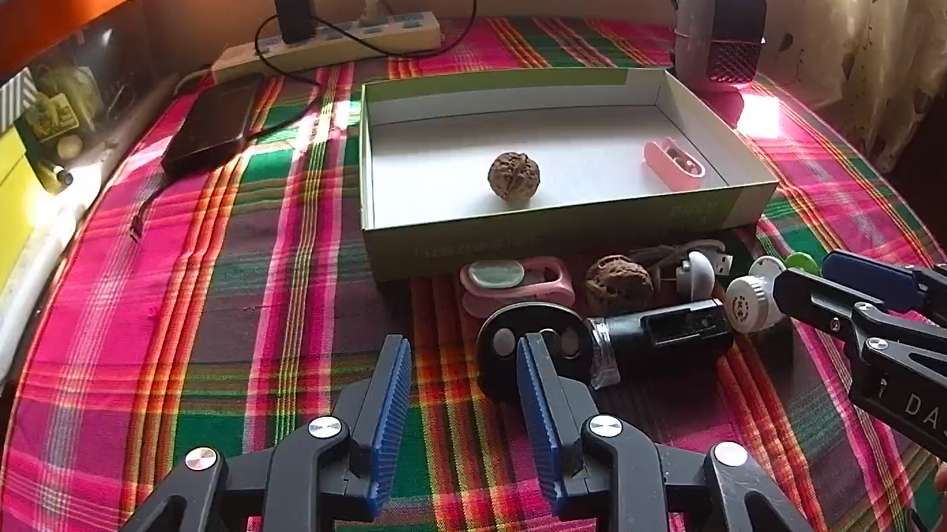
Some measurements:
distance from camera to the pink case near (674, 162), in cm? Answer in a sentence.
Measured from the camera, the pink case near (674, 162) is 23.5 centimetres away.
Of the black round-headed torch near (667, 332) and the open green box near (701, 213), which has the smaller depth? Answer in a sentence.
Comparing the black round-headed torch near (667, 332) with the open green box near (701, 213), the nearer to the camera is the black round-headed torch.
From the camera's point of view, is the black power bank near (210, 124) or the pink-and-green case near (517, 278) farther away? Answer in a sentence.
Comparing the black power bank near (210, 124) and the pink-and-green case near (517, 278), the more distant object is the black power bank.
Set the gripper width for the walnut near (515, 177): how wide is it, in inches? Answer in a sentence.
For the walnut near (515, 177), the width is 1.1 inches.
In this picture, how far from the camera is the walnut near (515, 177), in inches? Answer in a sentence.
The camera is separated from the walnut near (515, 177) by 8.6 inches.
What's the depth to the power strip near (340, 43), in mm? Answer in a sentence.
Along the camera's viewing axis, the power strip near (340, 43) is 388 millimetres out.
